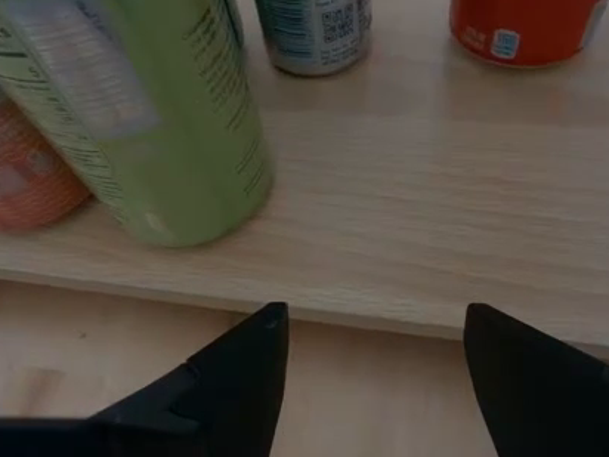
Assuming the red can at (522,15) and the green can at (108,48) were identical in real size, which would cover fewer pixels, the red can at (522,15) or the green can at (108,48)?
the red can

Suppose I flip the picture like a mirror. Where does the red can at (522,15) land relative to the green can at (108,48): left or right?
left

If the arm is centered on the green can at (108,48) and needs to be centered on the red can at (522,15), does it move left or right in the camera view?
right

